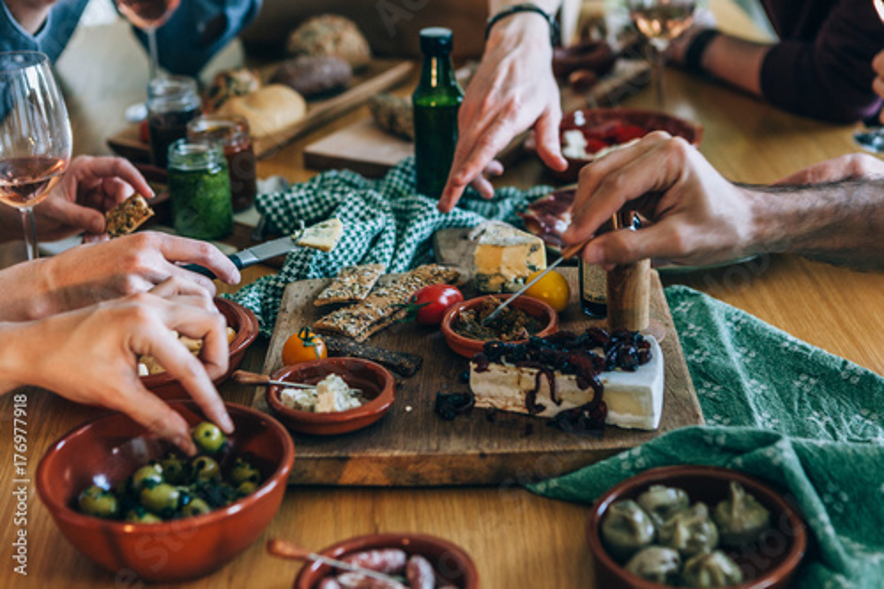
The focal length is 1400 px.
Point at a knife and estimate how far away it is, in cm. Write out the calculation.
Pixel: (251, 255)
Edge pixels: (186, 269), (294, 243)
Span in the image = √((294 - 186)² + (269 - 243)²) = 111 px
Actual span ≈ 9.8 cm
Depth = focal length × actual span / span in the image = 1400 × 9.8 / 111 = 123.6 cm
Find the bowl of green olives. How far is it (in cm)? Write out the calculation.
Pixel: (167, 492)
Edge pixels: (43, 503), (287, 478)
Span in the image = √((287 - 43)² + (503 - 478)²) = 245 px
Actual span ≈ 16.0 cm
Depth = focal length × actual span / span in the image = 1400 × 16.0 / 245 = 91.4 cm
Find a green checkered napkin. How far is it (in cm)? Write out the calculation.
Pixel: (366, 225)
Edge pixels: (232, 296), (543, 186)
Span in the image = √((543 - 232)² + (296 - 186)²) = 330 px
Actual span ≈ 31.2 cm
Depth = focal length × actual span / span in the image = 1400 × 31.2 / 330 = 132.4 cm
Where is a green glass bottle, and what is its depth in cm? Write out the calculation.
Pixel: (435, 112)
Edge pixels: (434, 197), (439, 27)
Span in the image = √((439 - 434)² + (197 - 27)²) = 170 px
Actual span ≈ 16.8 cm
Depth = focal length × actual span / span in the image = 1400 × 16.8 / 170 = 138.4 cm
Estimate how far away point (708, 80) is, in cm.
179.4
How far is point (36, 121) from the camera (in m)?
1.102
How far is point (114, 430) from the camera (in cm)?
95.1
